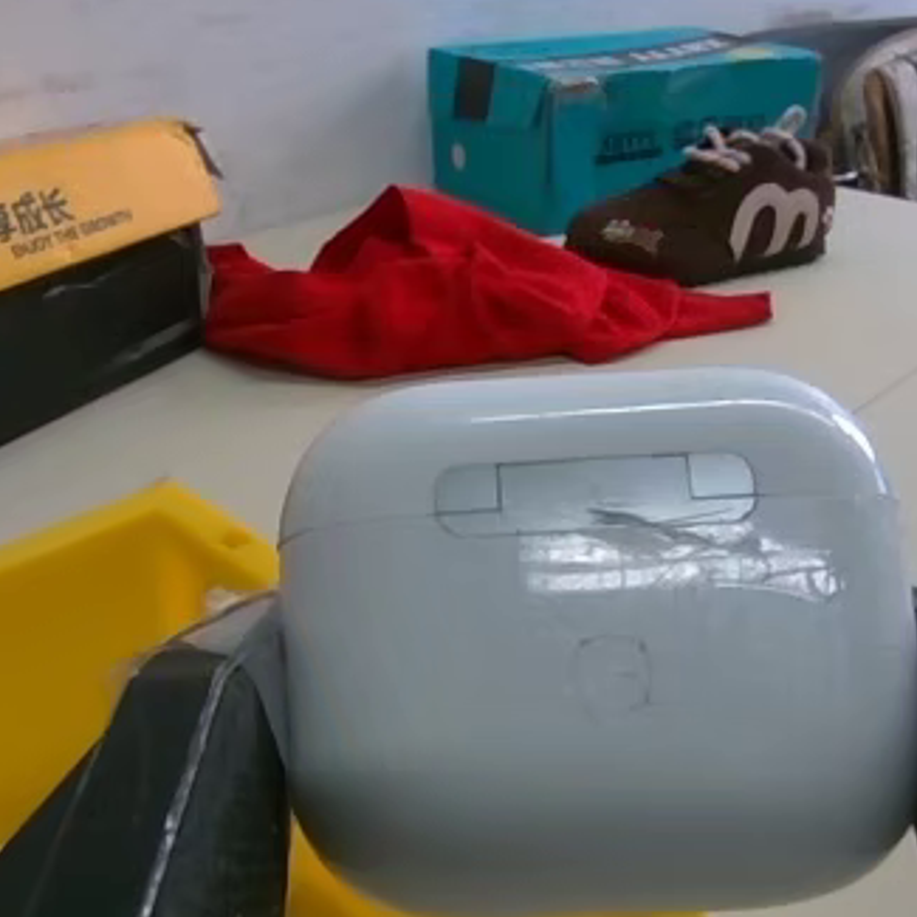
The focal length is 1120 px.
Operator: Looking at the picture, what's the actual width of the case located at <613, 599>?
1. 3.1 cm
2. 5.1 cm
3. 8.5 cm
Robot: 2
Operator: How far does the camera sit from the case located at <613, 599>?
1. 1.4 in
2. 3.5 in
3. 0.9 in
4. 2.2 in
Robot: 2
